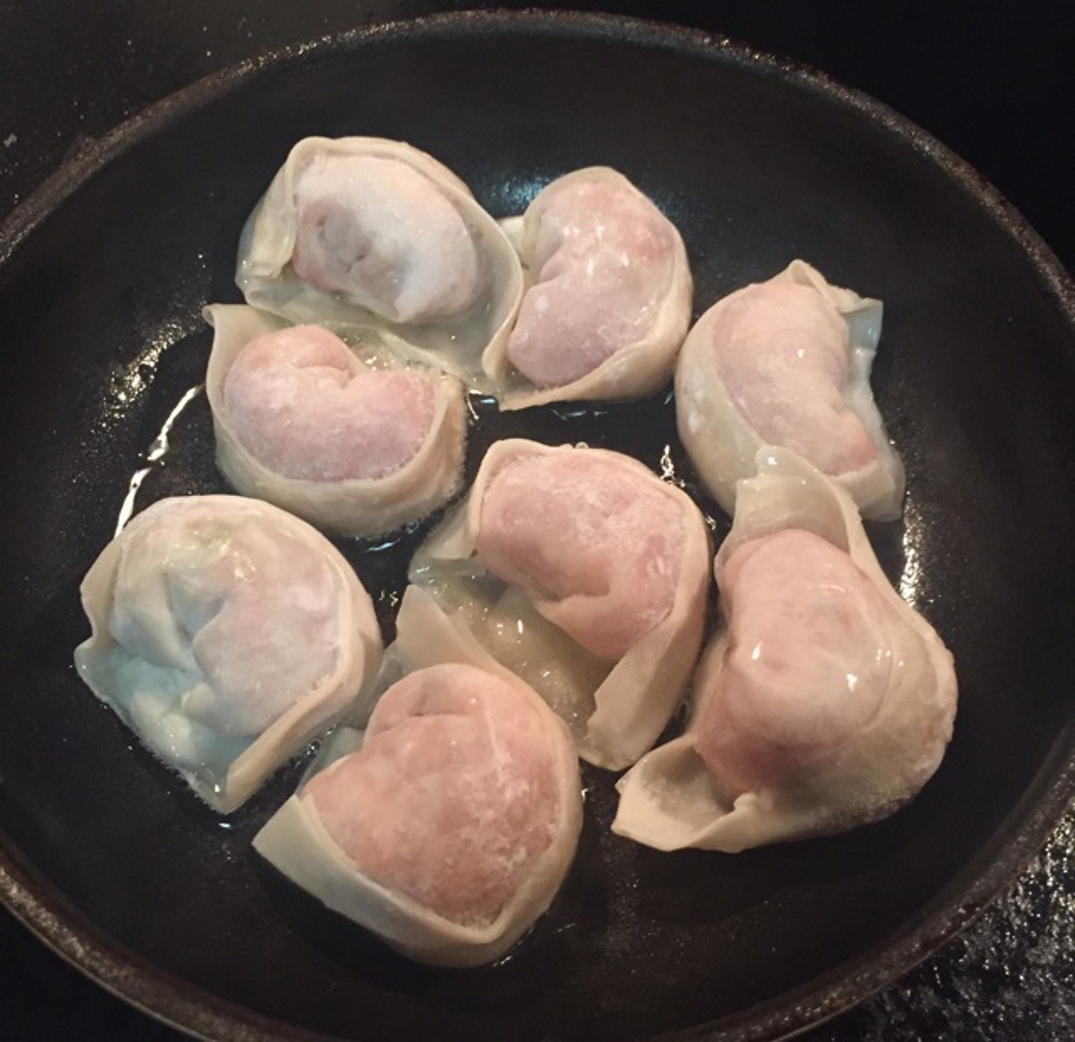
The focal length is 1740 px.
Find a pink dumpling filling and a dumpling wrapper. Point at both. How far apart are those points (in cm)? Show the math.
Pink dumpling filling: at (445, 792), depth ≈ 29.2 cm
Dumpling wrapper: at (798, 684), depth ≈ 29.3 cm
Difference in the image plane ≈ 6.2 cm
Depth difference = 29.3 - 29.2 = 0.1 cm
Straight-line distance = sqrt(difference in the image plane^2 + depth difference^2) = sqrt(6.2^2 + 0.1^2) = 6.2 cm
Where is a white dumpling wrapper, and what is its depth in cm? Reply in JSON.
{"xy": [859, 762], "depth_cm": 29.7}
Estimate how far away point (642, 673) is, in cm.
31.1
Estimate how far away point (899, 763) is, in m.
0.299
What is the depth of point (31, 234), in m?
0.348
